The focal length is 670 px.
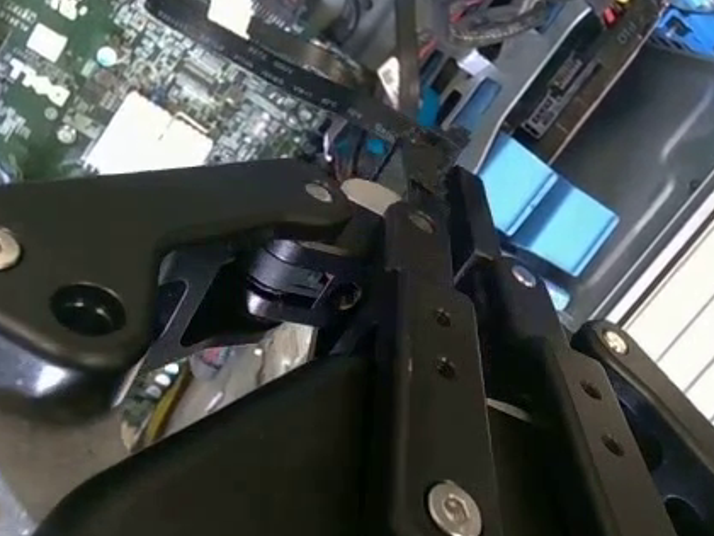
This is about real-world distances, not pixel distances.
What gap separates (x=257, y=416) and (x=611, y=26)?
0.555ft

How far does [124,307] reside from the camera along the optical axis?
7.3cm

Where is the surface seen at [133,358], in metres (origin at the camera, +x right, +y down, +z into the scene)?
(-0.022, 0.009, 0.070)

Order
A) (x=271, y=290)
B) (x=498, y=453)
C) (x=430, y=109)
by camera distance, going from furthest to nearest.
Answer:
(x=430, y=109), (x=271, y=290), (x=498, y=453)

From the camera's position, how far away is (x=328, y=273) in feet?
0.357

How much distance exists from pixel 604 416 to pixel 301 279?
0.161 feet

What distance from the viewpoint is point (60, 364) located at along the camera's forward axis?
65 millimetres

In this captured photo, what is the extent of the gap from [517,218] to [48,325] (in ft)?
0.563

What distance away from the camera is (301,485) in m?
0.070

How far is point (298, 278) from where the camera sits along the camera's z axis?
10.8cm

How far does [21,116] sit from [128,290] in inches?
10.90

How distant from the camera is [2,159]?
1.041ft

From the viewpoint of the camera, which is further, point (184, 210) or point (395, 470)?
point (184, 210)

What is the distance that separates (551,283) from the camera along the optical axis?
0.227 meters

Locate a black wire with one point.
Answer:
(405,19)

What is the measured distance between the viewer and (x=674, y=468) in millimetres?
100

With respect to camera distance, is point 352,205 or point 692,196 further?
point 692,196

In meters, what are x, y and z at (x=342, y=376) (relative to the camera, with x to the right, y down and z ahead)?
(-0.002, 0.014, 0.087)
